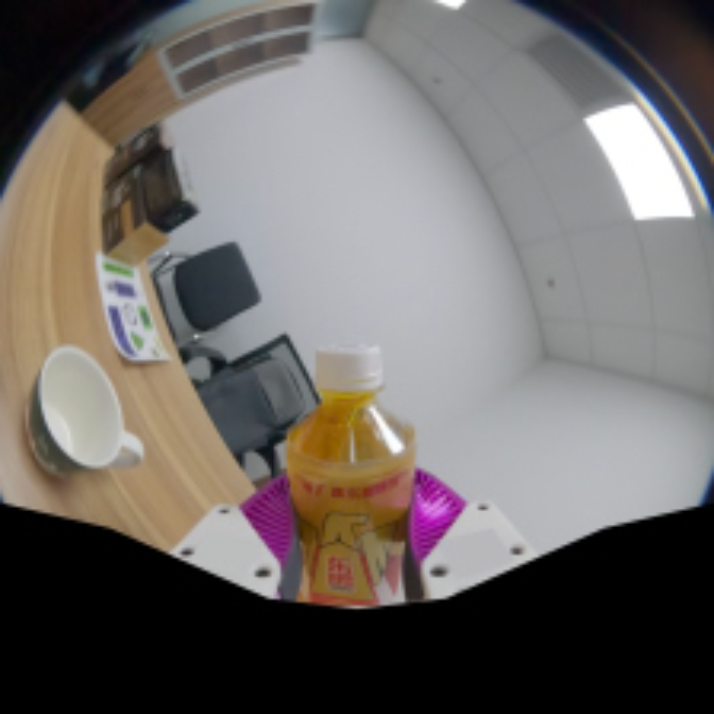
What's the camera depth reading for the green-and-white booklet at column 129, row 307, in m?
Around 0.32 meters
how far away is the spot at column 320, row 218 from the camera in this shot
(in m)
Around 1.45 meters
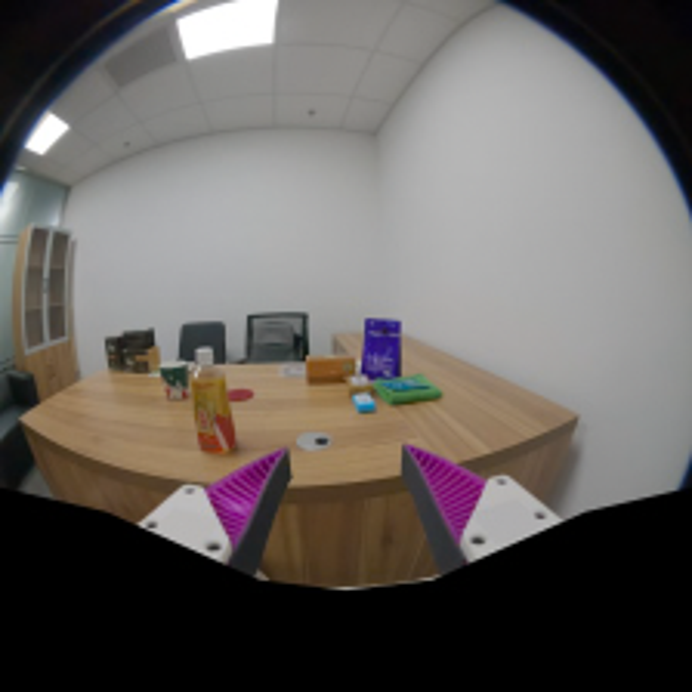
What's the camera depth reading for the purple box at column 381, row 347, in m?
Around 0.83 meters
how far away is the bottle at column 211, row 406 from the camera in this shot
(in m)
Around 0.41 meters
